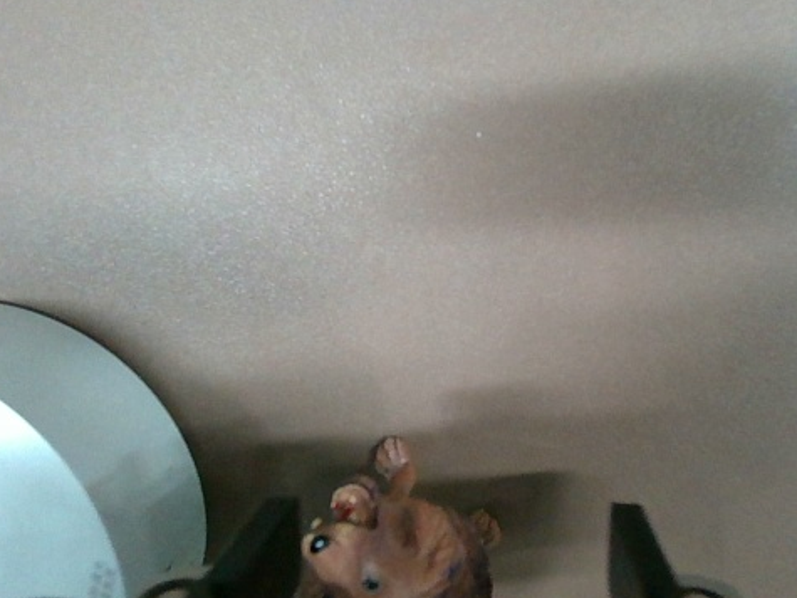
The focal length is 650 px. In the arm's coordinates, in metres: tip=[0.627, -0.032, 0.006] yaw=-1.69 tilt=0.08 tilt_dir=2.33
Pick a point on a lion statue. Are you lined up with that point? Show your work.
Lion statue: pixel (398, 593)
Spot straight below the gripper: (456, 542)
Gap right in the picture ≈ -0.002 m
Gap up in the picture ≈ 0.024 m, after correcting for the viewing angle (in raw pixels, the point is below the landing spot)
Picture right, in the arm's axes = (cos(yaw), sin(yaw)) = (cos(-1.69), sin(-1.69)) = (-0.119, -0.993)
Picture up, in the arm's axes = (-sin(yaw), cos(yaw)) = (0.993, -0.119)
Move = gap right × picture right + gap up × picture up = -0.002 × (-0.119, -0.993) + 0.024 × (0.993, -0.119) = (0.024, -0.001) m
New position = tip + move = (0.627, -0.032) + (0.024, -0.001) = (0.651, -0.033) m
Length of the move = √(0.024² + (-0.001)²) = 0.024 m
Lined up (within 0.02 m)? 0.024 ≥ 0.02, so no
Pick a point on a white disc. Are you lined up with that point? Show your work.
White disc: pixel (56, 466)
Spot straight below the gripper: (456, 542)
Gap right in the picture ≈ -0.080 m
Gap up in the picture ≈ 0.034 m
Picture right, in the arm's axes = (cos(yaw), sin(yaw)) = (cos(-1.69), sin(-1.69)) = (-0.119, -0.993)
Picture up, in the arm's axes = (-sin(yaw), cos(yaw)) = (0.993, -0.119)
Move = gap right × picture right + gap up × picture up = -0.080 × (-0.119, -0.993) + 0.034 × (0.993, -0.119) = (0.043, 0.075) m
New position = tip + move = (0.627, -0.032) + (0.043, 0.075) = (0.670, 0.043) m
Length of the move = √(0.043² + 0.075²) = 0.086 m
Lined up (within 0.02 m)? 0.086 ≥ 0.02, so no
